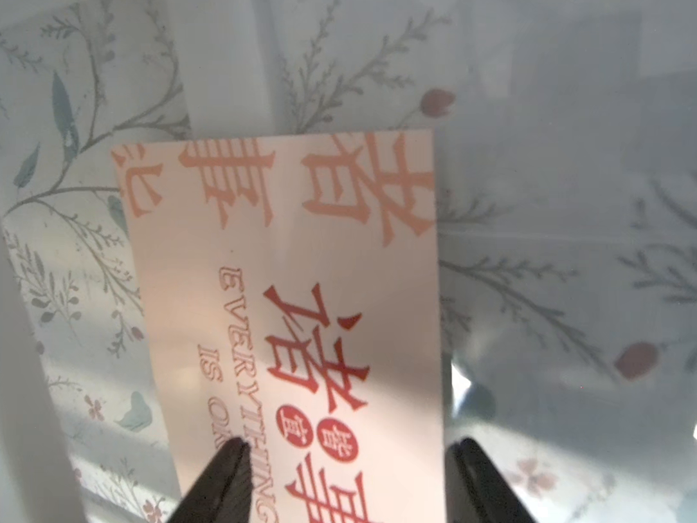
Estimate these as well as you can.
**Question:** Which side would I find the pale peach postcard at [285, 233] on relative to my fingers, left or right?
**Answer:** Left.

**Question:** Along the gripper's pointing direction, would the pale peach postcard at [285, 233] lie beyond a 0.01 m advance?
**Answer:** Yes.

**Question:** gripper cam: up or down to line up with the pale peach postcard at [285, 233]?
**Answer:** Up.

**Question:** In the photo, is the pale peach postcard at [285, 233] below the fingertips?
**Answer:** No.

